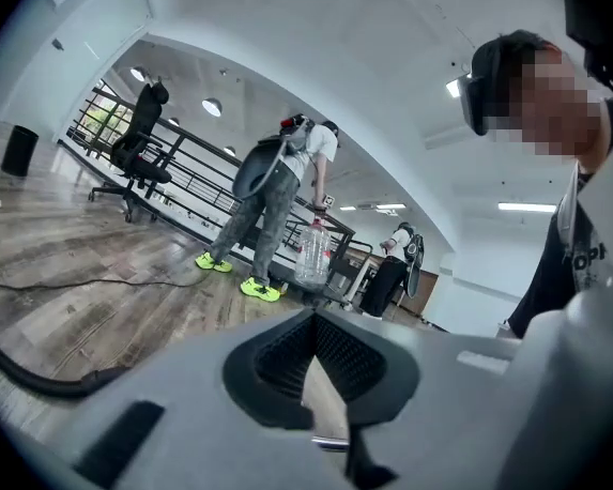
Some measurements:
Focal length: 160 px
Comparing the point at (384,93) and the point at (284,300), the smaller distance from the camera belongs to the point at (284,300).
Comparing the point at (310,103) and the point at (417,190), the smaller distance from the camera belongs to the point at (310,103).
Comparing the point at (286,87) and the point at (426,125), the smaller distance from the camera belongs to the point at (286,87).
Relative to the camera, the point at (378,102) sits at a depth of 1.98 m.
